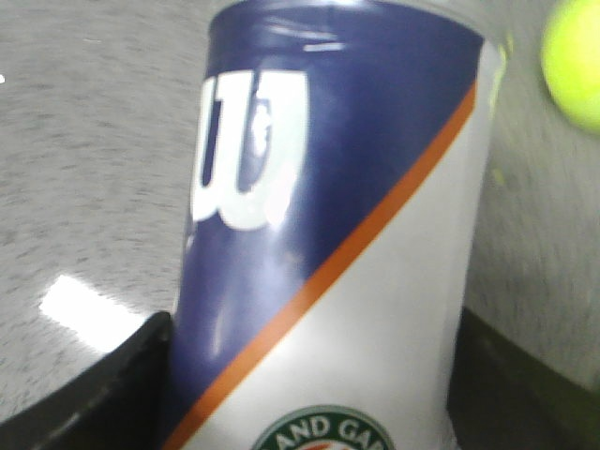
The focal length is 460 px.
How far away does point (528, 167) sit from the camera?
0.260m

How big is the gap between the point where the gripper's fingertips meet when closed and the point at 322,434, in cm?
3.1

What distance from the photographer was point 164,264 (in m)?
0.252

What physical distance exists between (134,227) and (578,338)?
246 mm

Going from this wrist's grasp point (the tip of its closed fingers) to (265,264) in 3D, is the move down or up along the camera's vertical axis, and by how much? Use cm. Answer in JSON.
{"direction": "up", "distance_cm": 2.2}

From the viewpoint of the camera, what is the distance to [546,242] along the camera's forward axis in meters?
0.254

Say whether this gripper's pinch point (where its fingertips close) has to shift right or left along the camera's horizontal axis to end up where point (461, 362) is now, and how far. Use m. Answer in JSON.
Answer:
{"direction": "right", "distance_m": 0.031}

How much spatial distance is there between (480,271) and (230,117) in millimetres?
204

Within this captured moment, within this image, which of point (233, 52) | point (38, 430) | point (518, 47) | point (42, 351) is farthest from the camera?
point (518, 47)

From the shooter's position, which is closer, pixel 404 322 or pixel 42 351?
pixel 404 322

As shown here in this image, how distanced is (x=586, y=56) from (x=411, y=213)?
19.1 centimetres

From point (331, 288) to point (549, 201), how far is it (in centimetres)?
21.9

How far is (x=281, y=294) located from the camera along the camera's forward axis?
0.086 metres

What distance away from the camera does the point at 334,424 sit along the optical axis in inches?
3.44

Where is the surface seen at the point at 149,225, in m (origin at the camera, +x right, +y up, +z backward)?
(-0.081, -0.006, -0.255)

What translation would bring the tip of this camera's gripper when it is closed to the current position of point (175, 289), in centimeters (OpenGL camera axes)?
(-6.8, -0.9, -13.3)

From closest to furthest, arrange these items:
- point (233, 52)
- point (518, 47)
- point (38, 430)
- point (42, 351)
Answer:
point (38, 430) < point (233, 52) < point (42, 351) < point (518, 47)

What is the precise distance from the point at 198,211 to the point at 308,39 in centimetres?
3.9

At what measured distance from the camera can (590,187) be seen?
258 mm

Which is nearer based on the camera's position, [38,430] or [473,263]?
[38,430]

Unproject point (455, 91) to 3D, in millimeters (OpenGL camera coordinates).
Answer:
(30, 23, -89)

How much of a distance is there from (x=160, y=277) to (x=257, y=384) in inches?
6.94

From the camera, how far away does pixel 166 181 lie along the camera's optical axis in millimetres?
260

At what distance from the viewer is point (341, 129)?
0.272 ft

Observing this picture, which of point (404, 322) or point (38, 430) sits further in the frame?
point (404, 322)

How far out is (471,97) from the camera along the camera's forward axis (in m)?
0.092

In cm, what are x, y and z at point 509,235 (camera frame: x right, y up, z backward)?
(11.6, -1.2, -25.4)
